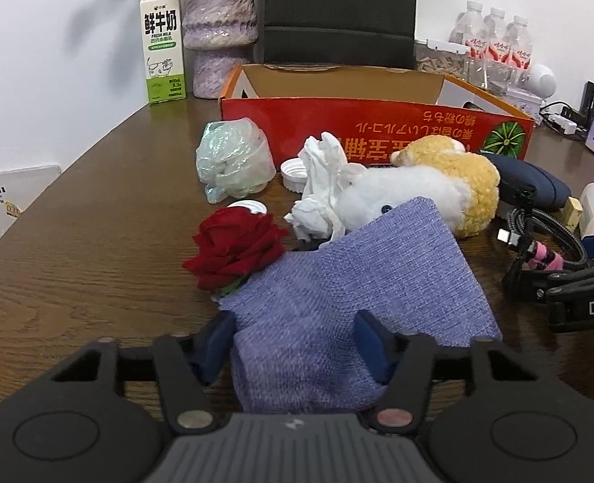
- How far into the scene is the purple cloth at (358, 277), counting from the camera in cm? Use a full sentence.
- The camera is separated from the purple cloth at (358, 277) by 17.7 centimetres.
- How far is the purple cloth at (358, 277) to the milk carton at (163, 44) in cm? Use a full sentence.
- Measured in 3D, the distance from the purple cloth at (358, 277) to the milk carton at (163, 44) is 57.0 centimetres.
- Determine whether the red rose at (237, 247) is positioned farther from the camera than the vase at (221, 30). True or false?
- false
- the depth at the milk carton at (163, 44) in cm? Use a full sentence.
- The distance between the lens and the milk carton at (163, 44) is 50.8 centimetres.
- Is the spot at (299, 288) at a shallower depth than the spot at (320, 150)? True or false?
- true
